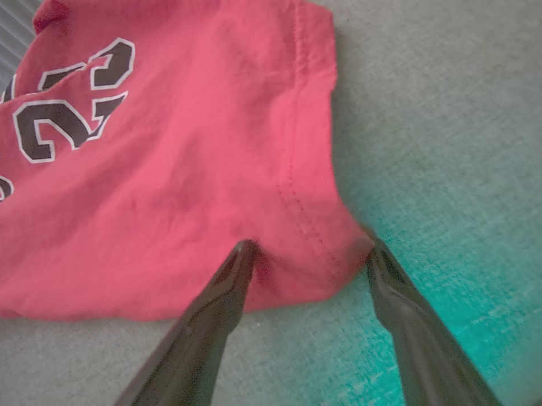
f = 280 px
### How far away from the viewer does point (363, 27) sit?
around 5 inches

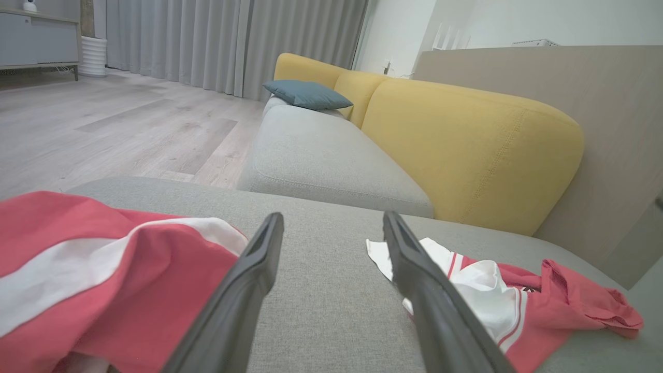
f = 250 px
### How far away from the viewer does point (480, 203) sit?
around 27 inches

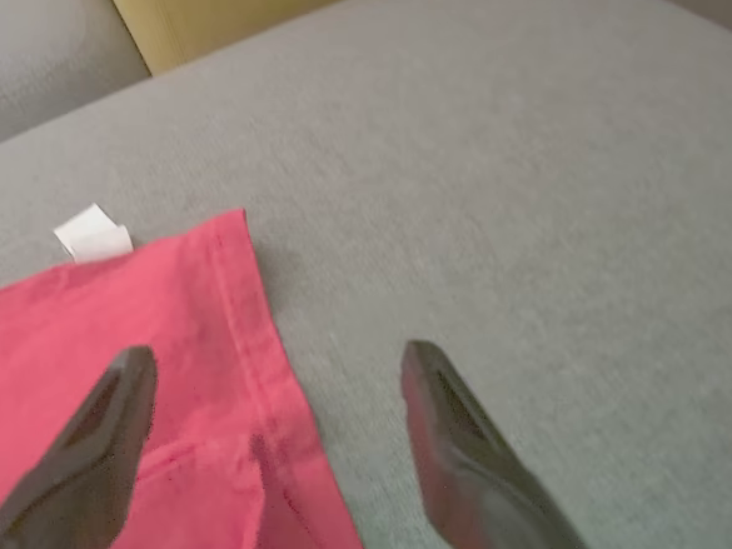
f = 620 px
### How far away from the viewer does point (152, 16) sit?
around 20 inches

